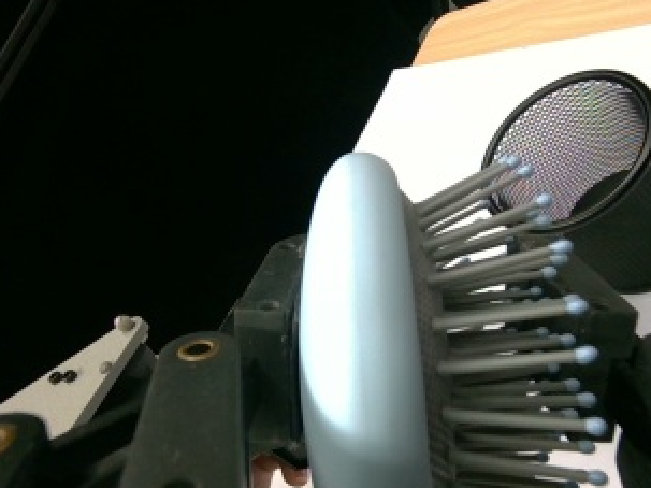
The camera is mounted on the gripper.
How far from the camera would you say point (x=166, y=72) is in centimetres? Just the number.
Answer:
107.9
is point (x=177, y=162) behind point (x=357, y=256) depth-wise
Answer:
yep
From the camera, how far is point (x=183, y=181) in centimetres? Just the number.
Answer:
113.7
